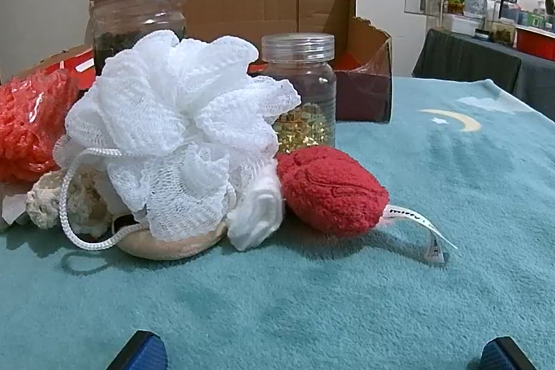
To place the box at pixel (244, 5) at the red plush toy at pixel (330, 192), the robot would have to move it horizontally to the right in the image.
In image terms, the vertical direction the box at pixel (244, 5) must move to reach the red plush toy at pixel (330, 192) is down.
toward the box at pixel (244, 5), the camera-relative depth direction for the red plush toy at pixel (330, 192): farther
